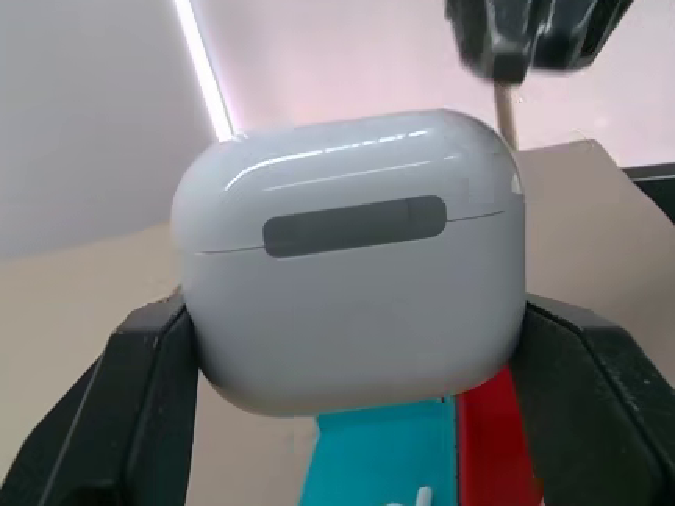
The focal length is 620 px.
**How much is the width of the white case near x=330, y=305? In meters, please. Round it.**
0.05

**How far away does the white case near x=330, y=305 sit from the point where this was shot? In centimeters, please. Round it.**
9

